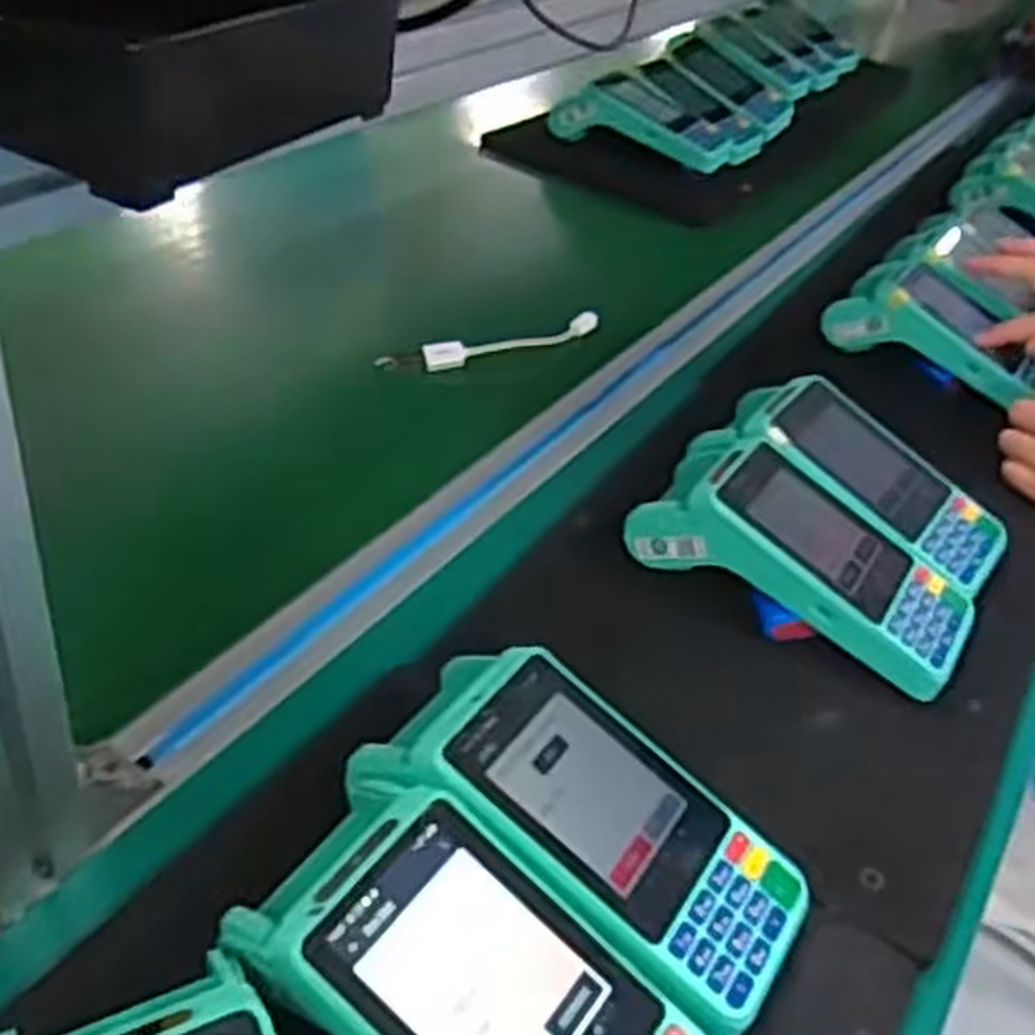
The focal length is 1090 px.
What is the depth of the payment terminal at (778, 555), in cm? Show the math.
Edge pixels: (631, 509), (955, 667)
Real span ≈ 18.6 cm
Span in the image = sqrt((955 - 631)^2 + (667 - 509)^2) = 360 px
Depth = focal length * real span / span in the image = 1090 * 18.6 / 360 = 56.3 cm
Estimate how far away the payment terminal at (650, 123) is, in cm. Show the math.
Edge pixels: (552, 108), (730, 151)
Real span ≈ 18.4 cm
Span in the image = sqrt((730 - 552)^2 + (151 - 108)^2) = 183 px
Depth = focal length * real span / span in the image = 1090 * 18.4 / 183 = 109.6 cm
